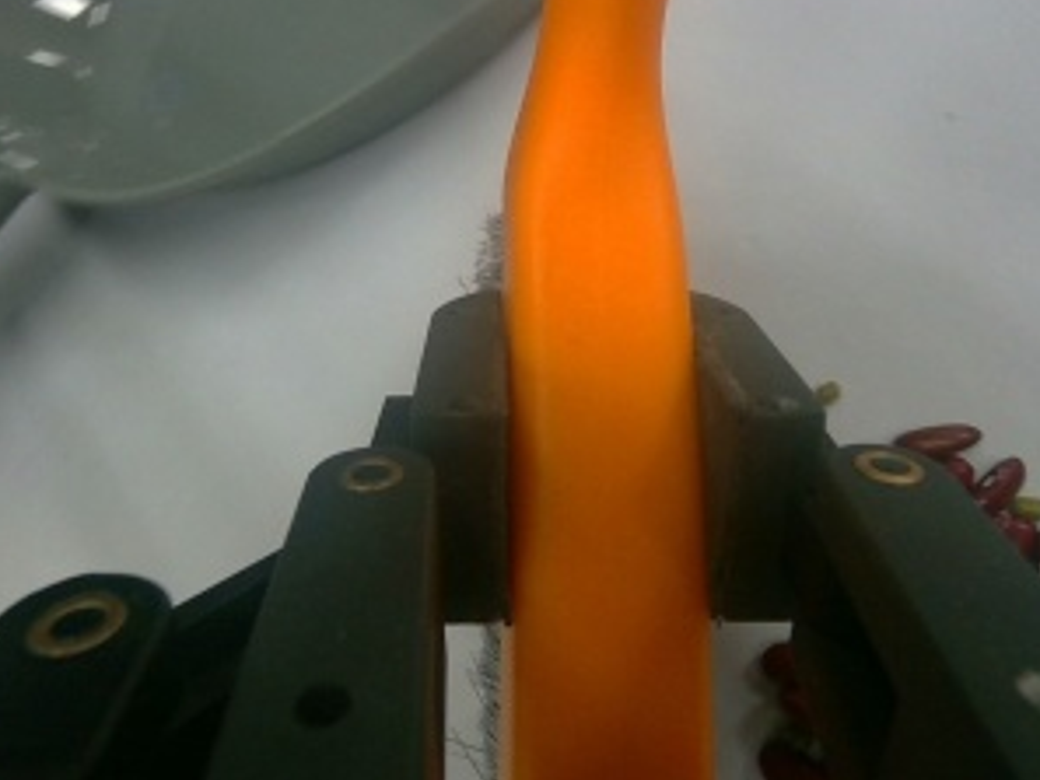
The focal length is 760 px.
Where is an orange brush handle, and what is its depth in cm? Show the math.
Location: (607, 704)
Edges: (512, 363), (691, 363)
Size in the image = 691 - 512 = 179 px
Actual size ≈ 1.8 cm
Distance = focal length × actual size / size in the image = 760 × 1.8 / 179 = 7.6 cm
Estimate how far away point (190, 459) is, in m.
0.196
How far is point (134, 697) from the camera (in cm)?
5.3
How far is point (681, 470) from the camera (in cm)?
7.7
